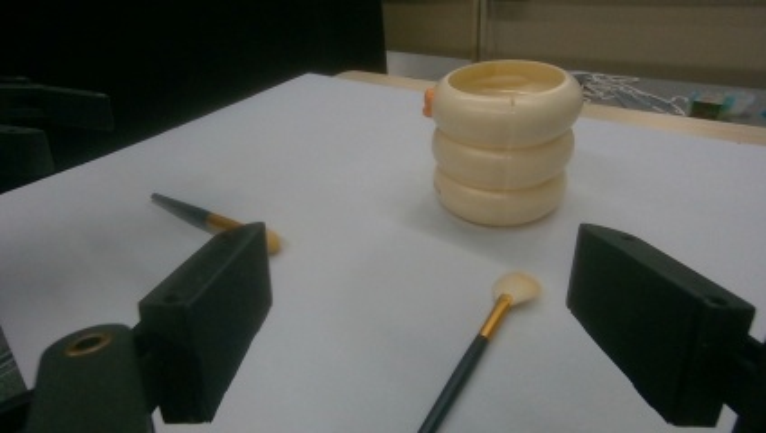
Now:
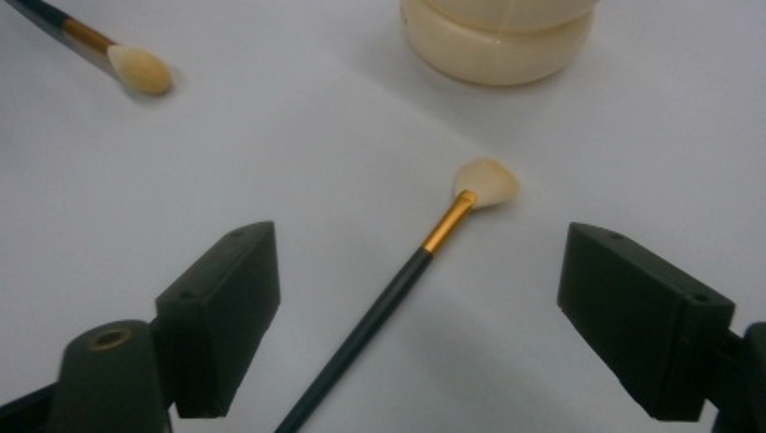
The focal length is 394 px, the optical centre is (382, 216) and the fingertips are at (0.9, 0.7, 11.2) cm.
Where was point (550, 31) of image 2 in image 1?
[538, 185]
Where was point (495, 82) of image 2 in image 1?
[509, 222]
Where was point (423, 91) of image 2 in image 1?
[458, 235]
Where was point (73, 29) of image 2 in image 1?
[214, 220]
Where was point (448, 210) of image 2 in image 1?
[493, 308]
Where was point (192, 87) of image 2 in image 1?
[294, 248]
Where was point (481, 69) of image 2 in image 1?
[497, 215]
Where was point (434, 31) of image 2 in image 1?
[460, 195]
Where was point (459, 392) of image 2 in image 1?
out of view
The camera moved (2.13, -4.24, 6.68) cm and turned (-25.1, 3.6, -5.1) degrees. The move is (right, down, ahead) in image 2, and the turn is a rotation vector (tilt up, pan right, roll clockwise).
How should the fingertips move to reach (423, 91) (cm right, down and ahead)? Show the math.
Match in image 1: (458, 235)
Lens distortion: small
Corrected for the turn = (458, 235) rotated by (25.1, -3.6, 5.1) degrees = (443, 61)
Disparity in y = 61 − 91 = -30 px
Pixels from centre = 61 − 216 = -155 px
Depth = (focal length × move down − pixels from centre × move ahead) / disparity = (394 × (-4.24) − (-155) × 6.68) / (-30) = (-1670.56 − (-1035.4)) / (-30) = -635.16 / (-30) = 21.2 cm
Right of the camera = (x − centre x) × depth / focal length = (423 − 382) × 21.2 / 394 = 2.2 cm
Down from the camera = (y − centre y) × depth / focal length = (91 − 216) × 21.2 / 394 = -6.7 cm
From the fingertips = (right, down, depth) − fingertips = (2.2, -6.7, 21.2) − (0.9, 0.7, 11.2) = (1.3, -7.4, 10.0) cm
Between the fingers? no
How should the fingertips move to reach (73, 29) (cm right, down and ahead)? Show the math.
Match in image 1: (214, 220)
Lens distortion: small
Corrected for the turn = (214, 220) rotated by (25.1, -3.6, 5.1) degrees = (172, 14)
Disparity in x = 172 − 73 = 99 px
Pixels from centre = 172 − 382 = -210 px
Depth = (focal length × move right − pixels from centre × move ahead) / disparity = (394 × 2.13 − (-210) × 6.68) / 99 = (839.22 − (-1402.8)) / 99 = 2242.02 / 99 = 22.6 cm
Right of the camera ≈ -17.9 cm
Down from the camera ≈ -10.8 cm
From the fingertips = (right, down, depth) − fingertips = (-17.9, -10.8, 22.6) − (0.9, 0.7, 11.2) = (-18.8, -11.5, 11.4) cm
Between the fingers? no
